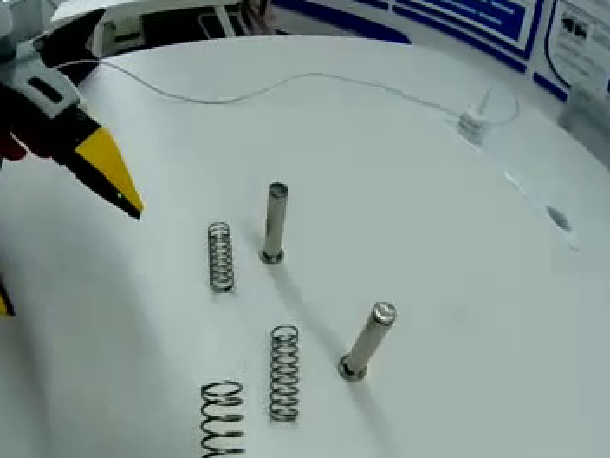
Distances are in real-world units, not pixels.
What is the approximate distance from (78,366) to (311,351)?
13.8cm

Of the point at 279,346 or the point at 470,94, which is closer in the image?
the point at 279,346

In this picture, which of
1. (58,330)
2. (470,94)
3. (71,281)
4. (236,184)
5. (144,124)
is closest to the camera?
(58,330)

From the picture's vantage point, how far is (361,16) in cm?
280.2

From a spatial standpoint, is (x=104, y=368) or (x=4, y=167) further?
(x=4, y=167)

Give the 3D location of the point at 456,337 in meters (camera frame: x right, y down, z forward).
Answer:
(0.107, 0.067, 0.230)

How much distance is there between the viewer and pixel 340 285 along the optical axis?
245mm

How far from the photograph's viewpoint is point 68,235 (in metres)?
0.244

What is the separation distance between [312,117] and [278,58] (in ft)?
0.882

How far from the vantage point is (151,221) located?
26.5 cm

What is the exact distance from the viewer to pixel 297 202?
1.000 feet

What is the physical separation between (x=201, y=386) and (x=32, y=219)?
219mm

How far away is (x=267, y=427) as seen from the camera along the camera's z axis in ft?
0.545

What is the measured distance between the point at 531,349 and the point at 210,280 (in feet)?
0.806

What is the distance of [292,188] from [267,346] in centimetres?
15.5

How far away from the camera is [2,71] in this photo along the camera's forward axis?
0.137m

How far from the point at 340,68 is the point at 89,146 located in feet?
1.840

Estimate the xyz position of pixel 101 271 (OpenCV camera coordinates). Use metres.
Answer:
(-0.138, 0.025, 0.222)

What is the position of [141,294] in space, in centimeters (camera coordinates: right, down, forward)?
(-10.4, 3.9, 21.4)

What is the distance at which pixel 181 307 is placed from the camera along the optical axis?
211 mm

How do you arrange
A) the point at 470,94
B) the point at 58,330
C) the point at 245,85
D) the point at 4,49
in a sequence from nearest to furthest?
the point at 4,49
the point at 58,330
the point at 245,85
the point at 470,94

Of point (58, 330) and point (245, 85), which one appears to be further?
point (245, 85)

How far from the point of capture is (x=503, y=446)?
0.176m
